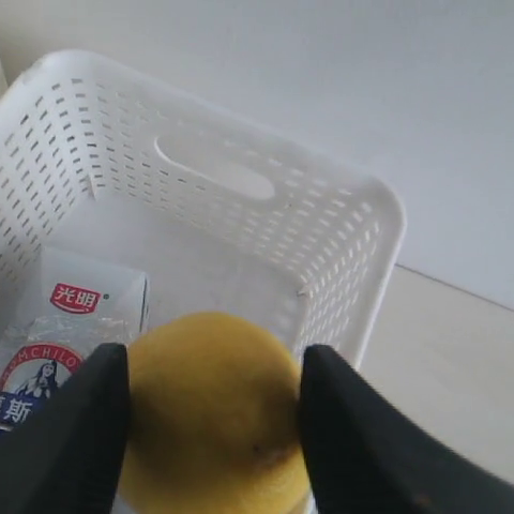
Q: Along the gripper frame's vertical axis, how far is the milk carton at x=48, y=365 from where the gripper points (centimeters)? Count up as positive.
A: -3.3
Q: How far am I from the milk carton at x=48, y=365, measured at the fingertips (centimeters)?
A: 8.8
